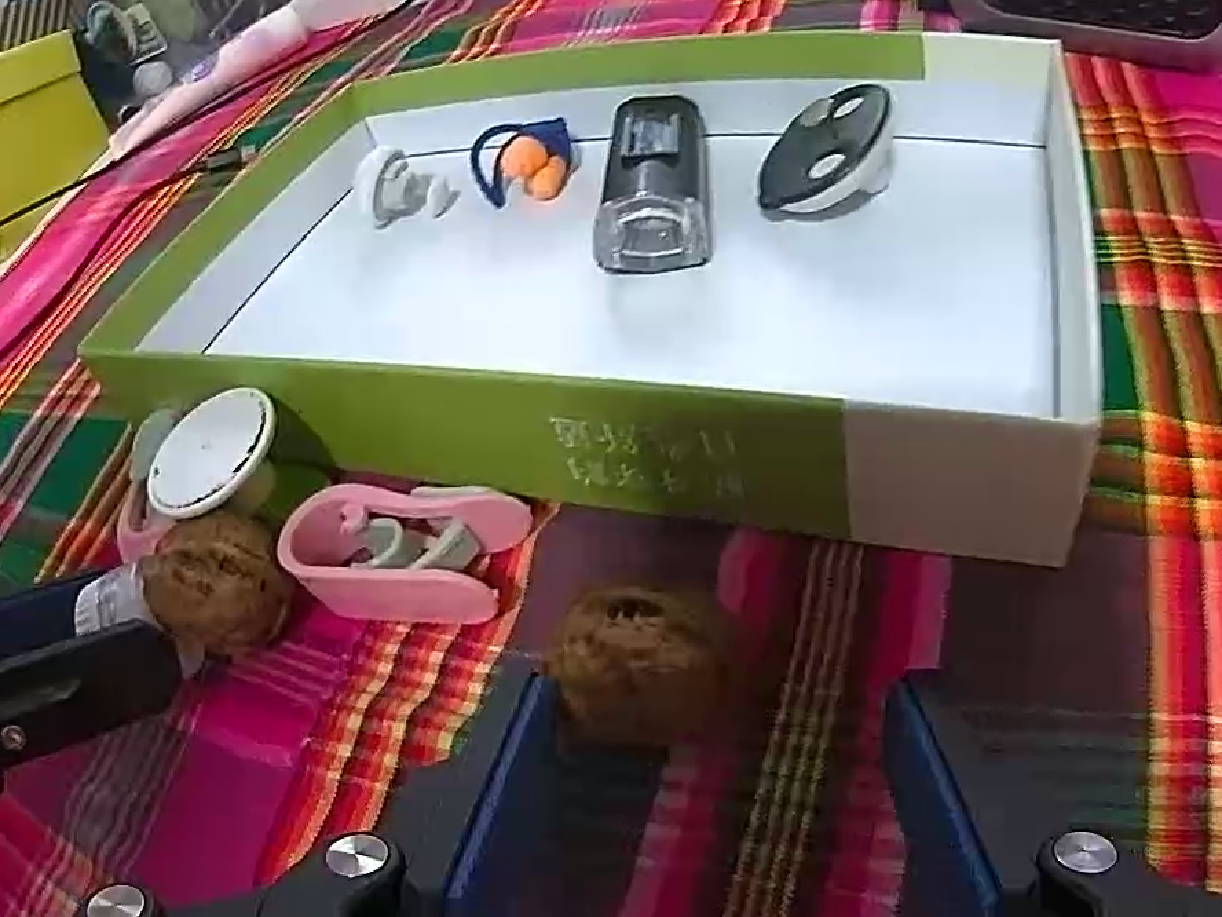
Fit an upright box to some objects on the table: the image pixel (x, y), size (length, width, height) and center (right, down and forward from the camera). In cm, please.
pink plastic clip: [318, 544], [4.8, 2.2, 1.7], [-4.0, 2.0, 15.8] cm

